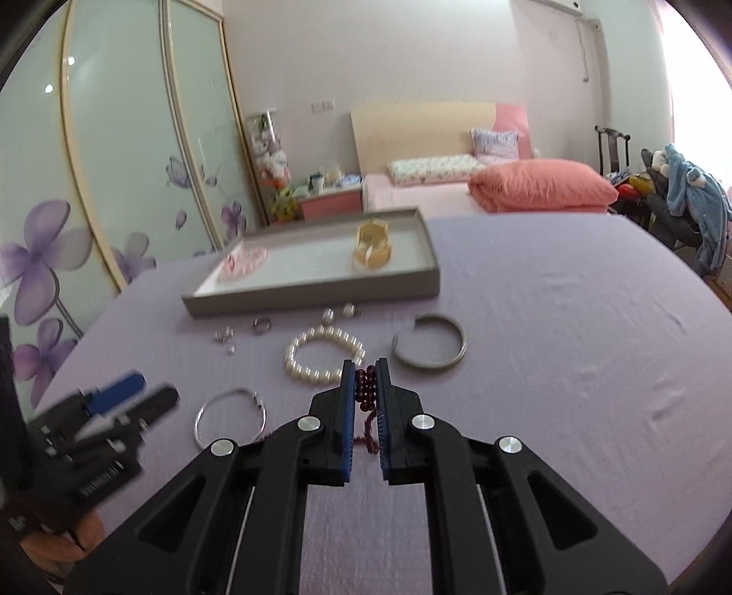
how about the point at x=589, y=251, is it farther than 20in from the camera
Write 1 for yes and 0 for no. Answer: 0
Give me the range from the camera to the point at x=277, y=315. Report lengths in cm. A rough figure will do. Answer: 31cm
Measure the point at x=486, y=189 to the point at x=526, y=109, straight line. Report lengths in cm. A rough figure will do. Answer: 138cm
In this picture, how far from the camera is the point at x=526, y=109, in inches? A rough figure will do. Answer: 67in
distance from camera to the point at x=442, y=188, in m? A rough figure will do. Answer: 1.58m
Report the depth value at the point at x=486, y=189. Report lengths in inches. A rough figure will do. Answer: 49in
